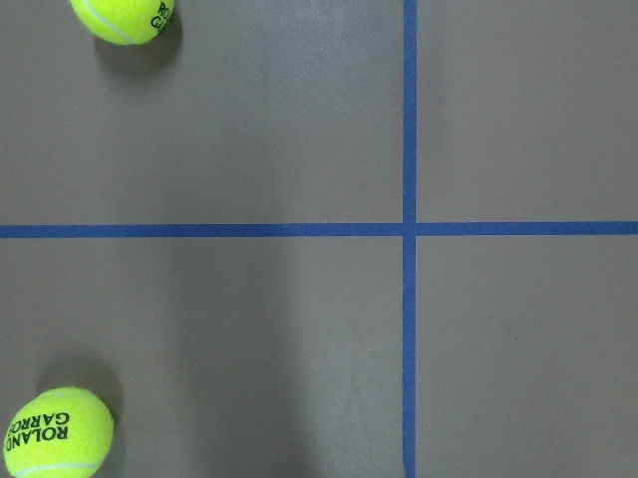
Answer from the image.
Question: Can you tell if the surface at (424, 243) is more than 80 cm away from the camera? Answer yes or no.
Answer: no

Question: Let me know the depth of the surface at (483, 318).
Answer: approx. 35.4 cm

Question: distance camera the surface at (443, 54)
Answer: approx. 34.9 cm

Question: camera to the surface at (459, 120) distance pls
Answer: approx. 35.0 cm

